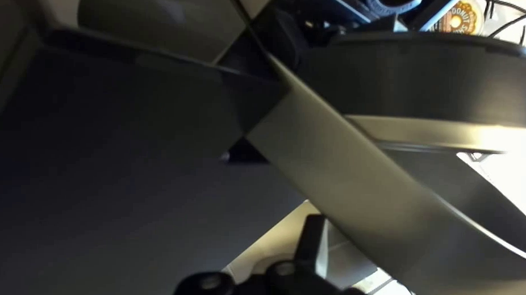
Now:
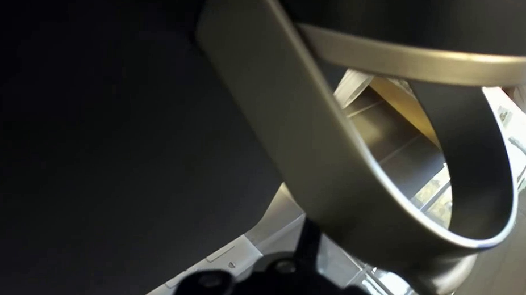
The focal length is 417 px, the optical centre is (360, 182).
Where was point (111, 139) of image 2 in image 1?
[131, 211]
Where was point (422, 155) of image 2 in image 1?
[360, 255]
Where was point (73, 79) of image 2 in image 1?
[135, 173]
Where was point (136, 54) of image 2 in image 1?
[183, 164]
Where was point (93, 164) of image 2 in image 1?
[108, 225]
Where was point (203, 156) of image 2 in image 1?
[185, 231]
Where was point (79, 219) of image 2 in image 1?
[69, 262]
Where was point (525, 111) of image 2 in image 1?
hidden
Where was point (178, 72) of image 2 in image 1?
[203, 176]
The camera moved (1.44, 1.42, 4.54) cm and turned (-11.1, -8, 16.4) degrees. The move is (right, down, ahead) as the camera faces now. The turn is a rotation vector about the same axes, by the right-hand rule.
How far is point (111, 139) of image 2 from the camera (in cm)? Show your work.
Match in image 1: (131, 211)
Lens distortion: small
Corrected for the turn = (131, 211) rotated by (11.1, 8, -16.4) degrees = (208, 183)
Parallax in x = 208 - 111 = 97 px
Pixels from centre = 208 - 360 = -152 px
Depth = (focal length * move right - pixels from centre * move ahead) / parallax = (417 * 1.44 - (-152) * 4.54) / 97 = (600.48 - (-690.08)) / 97 = 1290.56 / 97 = 13.3 cm
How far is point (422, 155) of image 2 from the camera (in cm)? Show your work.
Match in image 1: (360, 255)
Lens distortion: small
Corrected for the turn = (360, 255) rotated by (11.1, 8, -16.4) degrees = (427, 164)
Parallax in y = 164 - 155 = 9 px, too small to triangulate
Depth by eye ≈ 76.3 cm
